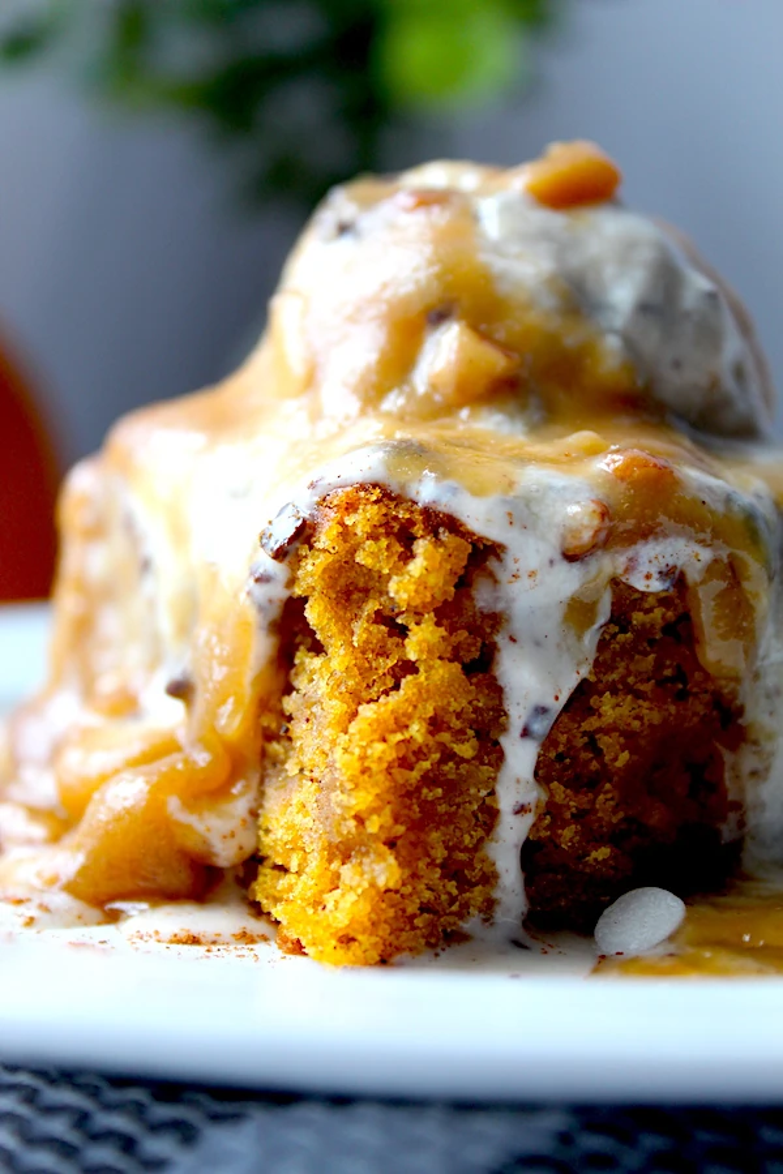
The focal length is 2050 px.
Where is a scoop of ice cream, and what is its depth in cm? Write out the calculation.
Position in the image: (506, 298)
Opposite edges: (283, 278), (749, 325)
Size in pixels = sqrt((749 - 283)^2 + (325 - 278)^2) = 468 px
Actual size: about 5.2 cm
Depth = focal length * actual size / size in pixels = 2050 * 5.2 / 468 = 22.8 cm
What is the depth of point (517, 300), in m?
0.221
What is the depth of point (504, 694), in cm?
19.9
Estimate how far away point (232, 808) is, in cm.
21.0
